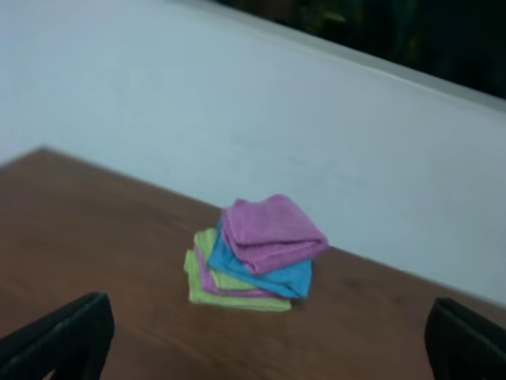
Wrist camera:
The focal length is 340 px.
how far ahead of the gripper tips is the bright blue cloth at (287, 281) along its axis -> Looks like 12.5 inches.
The yellow-green cloth at (228, 283) closer than 30 inches to the fingertips? Reply YES or NO. -> YES
How far should the end effector advance along its axis to be level with the purple cloth at (258, 293)? -> Approx. 12.9 inches.
How far left or right of the fingertips is the bright blue cloth at (287, 281)? -> Looks like 1.1 inches right.
From the wrist camera, does the purple cloth at (258, 293) show up left or right of the gripper? -> For the purple cloth at (258, 293), it's left.
